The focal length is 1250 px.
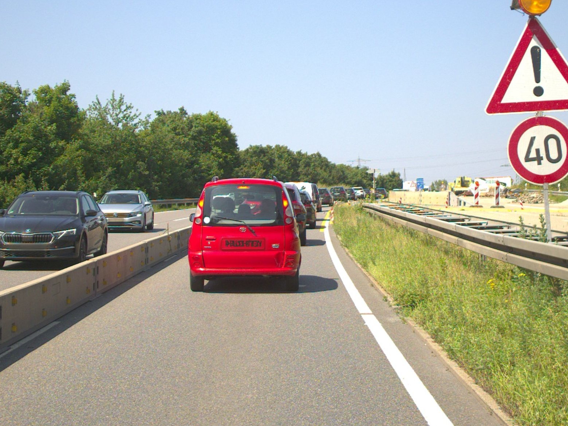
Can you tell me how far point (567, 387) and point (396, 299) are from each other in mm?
8799

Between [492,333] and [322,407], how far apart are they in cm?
202

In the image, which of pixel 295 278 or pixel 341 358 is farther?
pixel 295 278

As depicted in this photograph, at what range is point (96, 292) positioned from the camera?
16.2 metres

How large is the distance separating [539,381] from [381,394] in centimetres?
156

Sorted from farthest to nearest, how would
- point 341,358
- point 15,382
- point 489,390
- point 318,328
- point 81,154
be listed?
point 81,154, point 318,328, point 341,358, point 15,382, point 489,390

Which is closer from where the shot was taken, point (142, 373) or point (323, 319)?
point (142, 373)

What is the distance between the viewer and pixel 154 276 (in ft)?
69.2

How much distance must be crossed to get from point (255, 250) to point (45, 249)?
794 centimetres

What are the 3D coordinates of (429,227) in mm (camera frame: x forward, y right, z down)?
(23158, 2695, 270)

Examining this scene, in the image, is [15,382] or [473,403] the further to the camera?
[15,382]

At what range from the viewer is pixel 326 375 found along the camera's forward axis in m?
10.2

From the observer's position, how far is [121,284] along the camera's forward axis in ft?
60.7

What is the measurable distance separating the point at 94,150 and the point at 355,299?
54310 mm

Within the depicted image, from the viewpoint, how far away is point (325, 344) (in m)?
12.3

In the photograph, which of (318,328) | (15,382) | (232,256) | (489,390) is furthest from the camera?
(232,256)

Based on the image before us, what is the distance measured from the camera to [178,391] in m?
9.37

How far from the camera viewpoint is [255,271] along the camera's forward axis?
17.7 m

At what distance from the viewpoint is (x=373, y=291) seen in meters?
18.4

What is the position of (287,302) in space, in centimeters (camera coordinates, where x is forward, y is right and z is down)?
(1680, 4, 120)

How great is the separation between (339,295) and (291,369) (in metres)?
7.15

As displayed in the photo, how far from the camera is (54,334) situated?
1307 centimetres

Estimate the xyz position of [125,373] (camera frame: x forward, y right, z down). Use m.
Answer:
(10.35, -1.32, 1.32)
